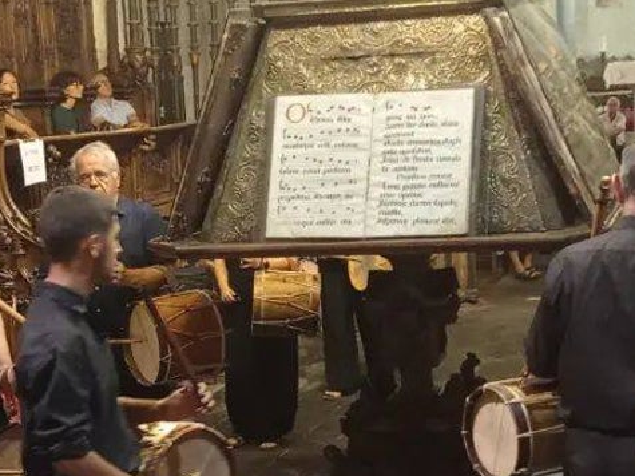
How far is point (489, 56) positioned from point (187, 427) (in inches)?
59.1

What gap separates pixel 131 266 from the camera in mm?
5502

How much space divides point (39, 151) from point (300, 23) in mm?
3604

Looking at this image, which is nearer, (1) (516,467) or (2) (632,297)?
(2) (632,297)

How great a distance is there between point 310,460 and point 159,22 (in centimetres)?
675

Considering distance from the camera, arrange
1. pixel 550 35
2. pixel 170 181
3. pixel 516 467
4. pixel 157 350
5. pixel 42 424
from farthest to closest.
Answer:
pixel 170 181 → pixel 157 350 → pixel 550 35 → pixel 516 467 → pixel 42 424

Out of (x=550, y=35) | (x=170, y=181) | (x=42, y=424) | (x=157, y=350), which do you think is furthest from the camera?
(x=170, y=181)

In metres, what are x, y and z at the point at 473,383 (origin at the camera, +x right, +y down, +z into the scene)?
(0.62, 0.57, 4.80)

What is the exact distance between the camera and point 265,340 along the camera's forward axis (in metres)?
5.86

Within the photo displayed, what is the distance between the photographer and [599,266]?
3.04m

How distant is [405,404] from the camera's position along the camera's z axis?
4.73 m

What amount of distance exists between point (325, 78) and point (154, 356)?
7.04 feet

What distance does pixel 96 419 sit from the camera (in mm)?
2792

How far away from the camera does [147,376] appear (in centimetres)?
562

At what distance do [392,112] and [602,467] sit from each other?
1291 mm

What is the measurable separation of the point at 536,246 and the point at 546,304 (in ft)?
1.41

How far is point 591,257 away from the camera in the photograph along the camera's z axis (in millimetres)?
3059

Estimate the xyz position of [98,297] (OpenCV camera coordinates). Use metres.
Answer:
(-0.95, 0.26, 5.28)

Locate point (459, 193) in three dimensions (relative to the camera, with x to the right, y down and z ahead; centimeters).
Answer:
(43, -14, 367)

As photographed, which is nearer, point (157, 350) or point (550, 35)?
point (550, 35)

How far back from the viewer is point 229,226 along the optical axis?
3.94m

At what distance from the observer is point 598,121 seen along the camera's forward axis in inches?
177

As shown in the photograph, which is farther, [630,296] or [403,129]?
[403,129]
